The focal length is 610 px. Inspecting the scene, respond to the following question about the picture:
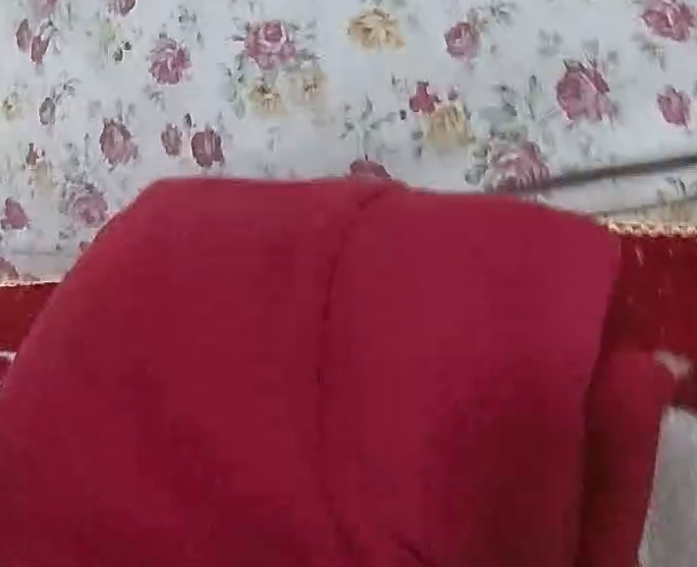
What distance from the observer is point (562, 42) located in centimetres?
25.9

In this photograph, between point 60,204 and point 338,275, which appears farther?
point 60,204

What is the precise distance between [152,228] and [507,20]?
186 millimetres

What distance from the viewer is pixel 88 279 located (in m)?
0.199

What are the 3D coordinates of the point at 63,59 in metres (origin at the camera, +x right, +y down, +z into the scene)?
(-0.182, -0.159, 0.349)

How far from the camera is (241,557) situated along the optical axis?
118 millimetres

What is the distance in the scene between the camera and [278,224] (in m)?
0.186

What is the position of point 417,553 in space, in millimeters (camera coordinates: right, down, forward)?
(13, 53, 109)

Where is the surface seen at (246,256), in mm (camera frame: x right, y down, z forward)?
(-30, -9, 178)

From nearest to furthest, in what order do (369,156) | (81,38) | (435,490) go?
1. (435,490)
2. (369,156)
3. (81,38)

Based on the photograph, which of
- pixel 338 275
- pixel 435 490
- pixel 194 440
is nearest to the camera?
pixel 435 490

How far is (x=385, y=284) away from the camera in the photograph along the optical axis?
0.510 ft

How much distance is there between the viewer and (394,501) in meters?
0.117

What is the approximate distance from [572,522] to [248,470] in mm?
73

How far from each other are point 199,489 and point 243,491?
1.2 cm

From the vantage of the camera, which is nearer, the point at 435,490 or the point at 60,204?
the point at 435,490

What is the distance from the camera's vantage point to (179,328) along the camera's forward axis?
0.165 m

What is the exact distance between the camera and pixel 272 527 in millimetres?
121

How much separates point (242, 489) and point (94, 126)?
30.0 centimetres

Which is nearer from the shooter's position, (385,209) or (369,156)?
(385,209)

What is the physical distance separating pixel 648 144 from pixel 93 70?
311 mm

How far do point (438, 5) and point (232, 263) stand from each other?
181mm

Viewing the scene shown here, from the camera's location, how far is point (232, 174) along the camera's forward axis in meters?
0.331
